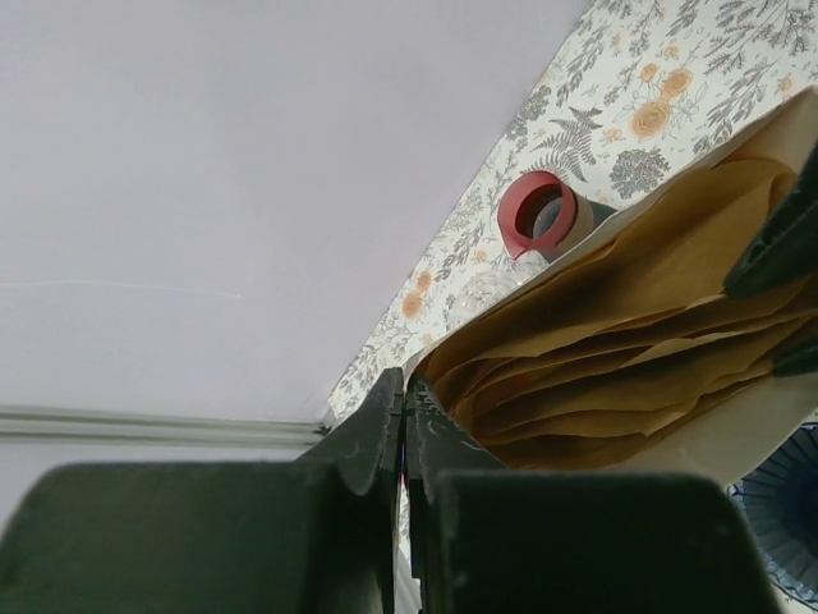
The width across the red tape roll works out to 7.5 centimetres.
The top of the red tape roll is 13.0 centimetres above the table.
